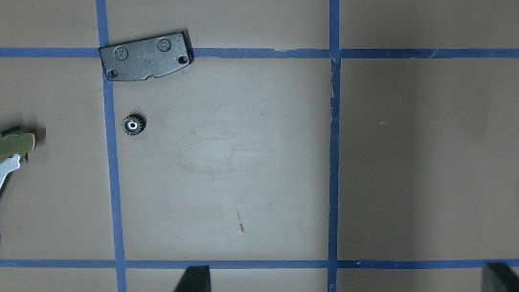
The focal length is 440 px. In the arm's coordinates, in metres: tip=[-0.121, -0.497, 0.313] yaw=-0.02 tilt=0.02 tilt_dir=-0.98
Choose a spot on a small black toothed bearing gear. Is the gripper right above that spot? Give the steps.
Small black toothed bearing gear: pixel (135, 122)
Going straight down, the gripper lands at: (318, 127)
Error right in the image: about -0.193 m
Error up in the image: about 0.011 m
Image right, in the arm's axes = (cos(yaw), sin(yaw)) = (cos(-0.02), sin(-0.02)) = (1.000, -0.020)
Image up, in the arm's axes = (-sin(yaw), cos(yaw)) = (0.020, 1.000)
Move = error right * image right + error up * image up = -0.193 * (1.000, -0.020) + 0.011 * (0.020, 1.000) = (-0.193, 0.015) m
New position = tip + move = (-0.121, -0.497) + (-0.193, 0.015) = (-0.314, -0.482) m
Length of the move = sqrt((-0.193)^2 + 0.015^2) = 0.194 m
Lined up (within 0.02 m)? 0.194 >= 0.02, so no
